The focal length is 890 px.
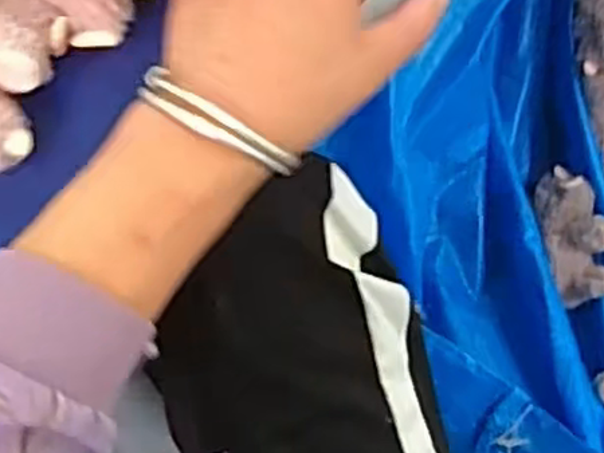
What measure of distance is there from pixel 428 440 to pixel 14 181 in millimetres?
266

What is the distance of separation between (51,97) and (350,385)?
0.684 ft

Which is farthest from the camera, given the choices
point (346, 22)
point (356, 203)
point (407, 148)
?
point (407, 148)

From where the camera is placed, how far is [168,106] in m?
0.34

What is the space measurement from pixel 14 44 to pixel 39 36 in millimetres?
16

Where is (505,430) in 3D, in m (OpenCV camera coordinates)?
(0.144, 0.145, 0.628)

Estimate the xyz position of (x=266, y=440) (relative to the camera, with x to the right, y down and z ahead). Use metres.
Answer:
(-0.018, 0.108, 0.446)

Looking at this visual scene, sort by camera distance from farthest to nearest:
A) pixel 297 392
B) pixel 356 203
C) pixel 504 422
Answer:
pixel 504 422, pixel 356 203, pixel 297 392

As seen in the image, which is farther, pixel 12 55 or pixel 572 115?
pixel 572 115

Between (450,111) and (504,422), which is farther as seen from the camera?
(450,111)

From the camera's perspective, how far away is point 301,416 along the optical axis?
0.46m

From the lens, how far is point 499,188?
2.834 feet

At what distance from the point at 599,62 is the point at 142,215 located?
0.61m

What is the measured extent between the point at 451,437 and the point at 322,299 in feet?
0.76

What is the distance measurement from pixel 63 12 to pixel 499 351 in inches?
21.91

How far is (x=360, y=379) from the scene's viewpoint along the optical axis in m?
0.47

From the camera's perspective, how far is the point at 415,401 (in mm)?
505

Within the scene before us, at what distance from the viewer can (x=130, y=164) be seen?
1.117 feet

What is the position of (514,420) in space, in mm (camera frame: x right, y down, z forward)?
(150, 137, 626)

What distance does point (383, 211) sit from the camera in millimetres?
771

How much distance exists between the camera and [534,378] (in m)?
0.80

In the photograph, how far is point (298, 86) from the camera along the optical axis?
0.36 m

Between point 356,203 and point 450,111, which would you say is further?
point 450,111
